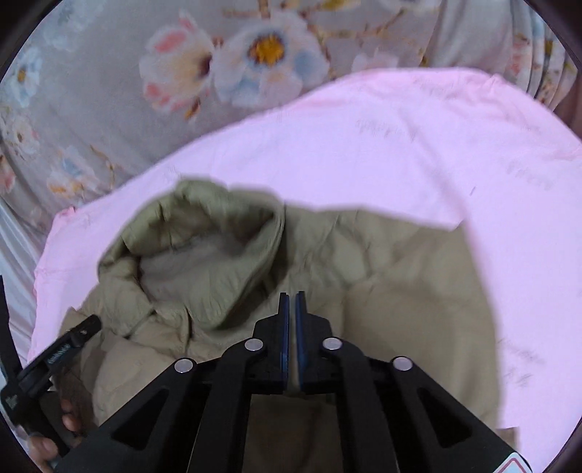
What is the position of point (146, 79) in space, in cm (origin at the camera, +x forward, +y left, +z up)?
(27.5, 28.3, 32.0)

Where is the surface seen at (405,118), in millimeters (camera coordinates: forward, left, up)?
(272, -172, 193)

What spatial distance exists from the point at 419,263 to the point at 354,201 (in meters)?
0.10

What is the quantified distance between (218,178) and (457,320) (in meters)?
0.32

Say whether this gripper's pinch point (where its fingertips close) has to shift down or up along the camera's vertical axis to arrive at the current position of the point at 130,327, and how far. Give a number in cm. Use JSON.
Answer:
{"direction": "down", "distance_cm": 4.2}

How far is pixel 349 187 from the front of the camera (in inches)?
8.87

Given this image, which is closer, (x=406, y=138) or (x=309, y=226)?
(x=309, y=226)

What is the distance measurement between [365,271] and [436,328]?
62 millimetres

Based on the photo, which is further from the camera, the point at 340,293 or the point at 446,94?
the point at 446,94

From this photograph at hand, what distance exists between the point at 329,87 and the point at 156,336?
1.578 ft

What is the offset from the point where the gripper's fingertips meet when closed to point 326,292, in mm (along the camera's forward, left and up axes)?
(19, -22, 4)

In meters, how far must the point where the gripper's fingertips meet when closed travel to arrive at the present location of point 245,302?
0.05

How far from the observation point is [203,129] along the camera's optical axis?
0.42 meters

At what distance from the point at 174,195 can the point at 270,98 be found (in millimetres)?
333

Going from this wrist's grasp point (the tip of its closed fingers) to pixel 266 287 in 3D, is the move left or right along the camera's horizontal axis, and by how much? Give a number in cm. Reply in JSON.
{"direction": "left", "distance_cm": 2.1}

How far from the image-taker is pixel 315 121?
0.33 meters

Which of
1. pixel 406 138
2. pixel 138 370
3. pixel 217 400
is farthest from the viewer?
pixel 406 138

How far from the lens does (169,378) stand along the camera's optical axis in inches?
2.20

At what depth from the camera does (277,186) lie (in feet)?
0.85

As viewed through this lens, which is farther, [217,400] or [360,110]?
[360,110]

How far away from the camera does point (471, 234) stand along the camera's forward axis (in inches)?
5.73

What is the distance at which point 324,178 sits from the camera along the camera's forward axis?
24.4 centimetres

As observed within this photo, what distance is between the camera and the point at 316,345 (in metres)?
0.08

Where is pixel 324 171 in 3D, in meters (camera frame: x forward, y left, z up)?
(0.251, -0.037, 0.085)

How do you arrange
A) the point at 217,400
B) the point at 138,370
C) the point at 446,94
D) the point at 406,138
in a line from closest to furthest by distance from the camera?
the point at 217,400 → the point at 138,370 → the point at 406,138 → the point at 446,94

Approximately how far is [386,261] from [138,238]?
0.24 metres

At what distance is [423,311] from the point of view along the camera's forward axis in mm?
110
